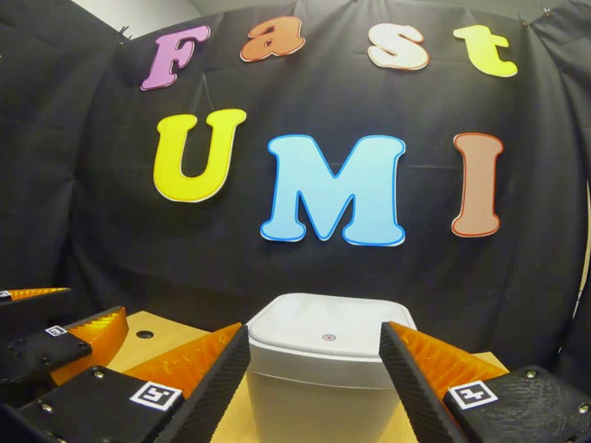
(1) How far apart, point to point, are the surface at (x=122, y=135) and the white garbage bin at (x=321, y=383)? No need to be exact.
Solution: 98 cm.
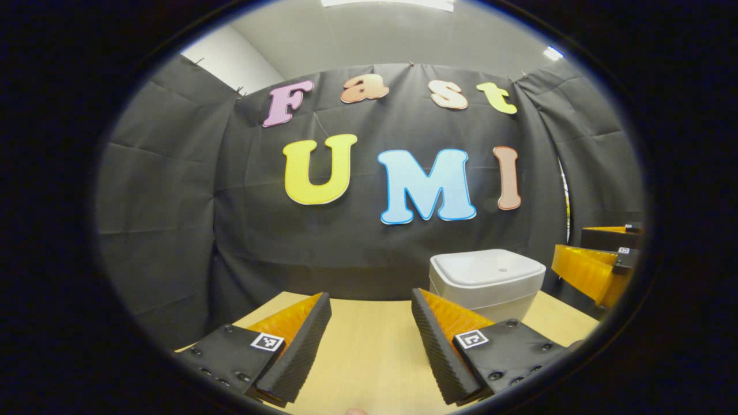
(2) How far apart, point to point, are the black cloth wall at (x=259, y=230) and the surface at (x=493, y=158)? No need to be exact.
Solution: 123 cm.
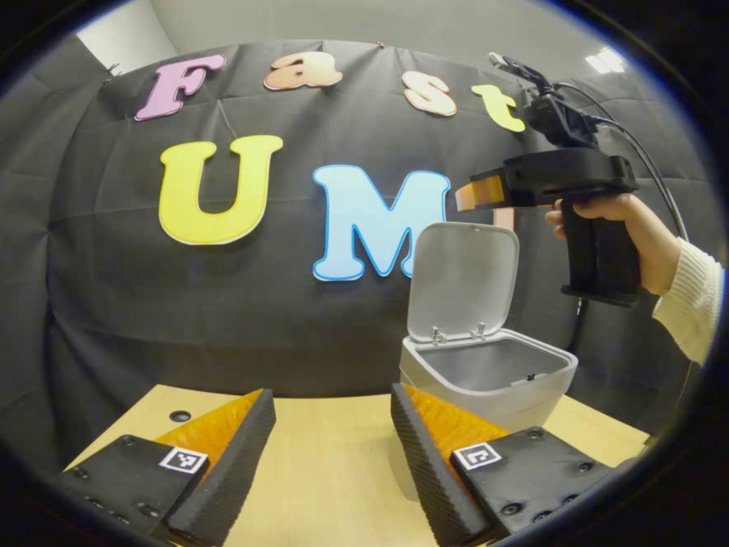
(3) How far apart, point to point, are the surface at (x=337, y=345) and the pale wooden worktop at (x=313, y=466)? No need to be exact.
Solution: 36 cm.
